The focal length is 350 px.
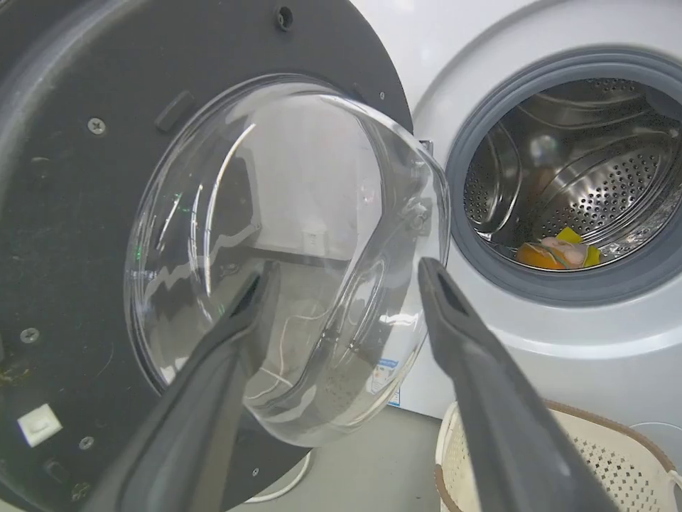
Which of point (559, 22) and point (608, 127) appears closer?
point (559, 22)

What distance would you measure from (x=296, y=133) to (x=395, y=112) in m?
0.180

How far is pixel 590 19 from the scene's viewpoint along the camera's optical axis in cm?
35.3

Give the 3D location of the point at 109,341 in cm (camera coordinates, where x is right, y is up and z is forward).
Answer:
(-13.3, -4.9, 20.2)

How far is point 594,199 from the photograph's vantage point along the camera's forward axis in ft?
2.384

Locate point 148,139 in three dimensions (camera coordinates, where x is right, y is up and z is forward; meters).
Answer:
(-0.108, 0.066, 0.196)

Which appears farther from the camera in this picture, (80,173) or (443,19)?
(443,19)

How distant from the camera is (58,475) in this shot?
0.628ft

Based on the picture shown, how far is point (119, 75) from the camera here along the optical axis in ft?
0.582

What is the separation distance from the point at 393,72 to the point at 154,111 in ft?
0.837

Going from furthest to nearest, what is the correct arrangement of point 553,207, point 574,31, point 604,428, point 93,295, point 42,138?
point 553,207 > point 604,428 > point 574,31 > point 93,295 > point 42,138

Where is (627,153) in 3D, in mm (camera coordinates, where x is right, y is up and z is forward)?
(574, 206, 653)

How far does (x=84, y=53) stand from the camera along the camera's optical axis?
0.164 meters

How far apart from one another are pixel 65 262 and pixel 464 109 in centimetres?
45.6

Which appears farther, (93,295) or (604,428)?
(604,428)

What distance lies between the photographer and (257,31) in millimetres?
230

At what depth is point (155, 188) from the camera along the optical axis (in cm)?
20.4

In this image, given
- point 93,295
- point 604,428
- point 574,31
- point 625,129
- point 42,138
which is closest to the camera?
point 42,138

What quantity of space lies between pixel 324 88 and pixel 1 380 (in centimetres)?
27.5

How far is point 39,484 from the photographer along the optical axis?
18.5cm

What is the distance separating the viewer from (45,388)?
0.591ft

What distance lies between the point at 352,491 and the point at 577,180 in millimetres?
783

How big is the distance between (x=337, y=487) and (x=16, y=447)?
0.558 m
